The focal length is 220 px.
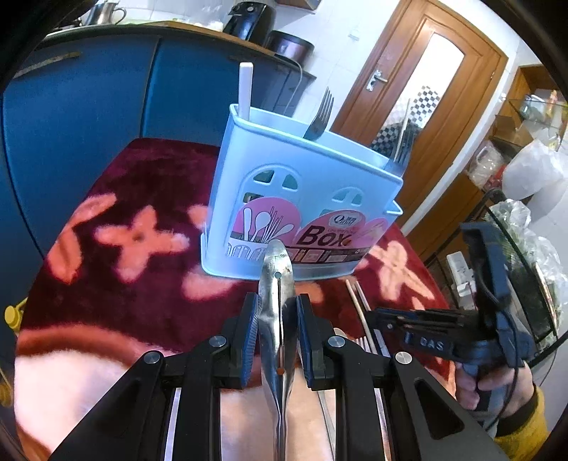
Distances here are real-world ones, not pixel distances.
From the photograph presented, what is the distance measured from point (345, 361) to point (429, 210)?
1.624 meters

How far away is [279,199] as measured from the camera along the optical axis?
0.149 m

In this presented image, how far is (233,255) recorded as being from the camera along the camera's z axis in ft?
0.605

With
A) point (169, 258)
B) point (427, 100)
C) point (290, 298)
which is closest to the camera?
point (290, 298)

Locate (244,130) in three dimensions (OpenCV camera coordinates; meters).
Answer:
(-0.020, -0.064, 0.113)

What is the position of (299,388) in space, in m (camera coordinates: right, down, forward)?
(0.015, 0.114, 0.144)

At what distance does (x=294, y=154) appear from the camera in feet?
0.418

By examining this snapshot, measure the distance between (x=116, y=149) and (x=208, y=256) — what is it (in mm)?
483

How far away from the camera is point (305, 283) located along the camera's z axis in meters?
0.226

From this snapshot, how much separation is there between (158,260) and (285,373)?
150mm

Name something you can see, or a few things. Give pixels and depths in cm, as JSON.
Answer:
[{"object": "blue utensil box", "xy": [298, 198], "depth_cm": 15.1}, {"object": "metal knife", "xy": [276, 305], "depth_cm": 11.2}]

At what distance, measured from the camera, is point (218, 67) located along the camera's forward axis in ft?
1.717

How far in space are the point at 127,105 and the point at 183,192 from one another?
1.200 ft

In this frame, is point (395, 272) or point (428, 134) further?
point (428, 134)

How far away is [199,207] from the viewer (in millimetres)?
255

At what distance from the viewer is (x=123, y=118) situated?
1.200 feet

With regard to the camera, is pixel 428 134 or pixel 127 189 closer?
pixel 127 189

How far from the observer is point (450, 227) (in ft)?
3.240
